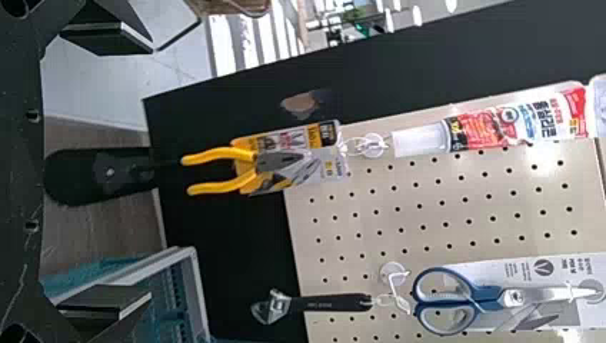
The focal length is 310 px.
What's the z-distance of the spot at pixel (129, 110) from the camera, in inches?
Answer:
63.9 inches.
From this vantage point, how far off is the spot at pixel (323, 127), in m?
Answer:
0.363 meters.
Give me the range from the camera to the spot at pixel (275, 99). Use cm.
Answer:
51.5 centimeters.
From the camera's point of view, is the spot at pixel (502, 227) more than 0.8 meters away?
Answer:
No.
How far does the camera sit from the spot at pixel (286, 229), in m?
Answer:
0.513 meters.
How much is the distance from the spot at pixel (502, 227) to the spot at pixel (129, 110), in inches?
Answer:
68.6 inches.
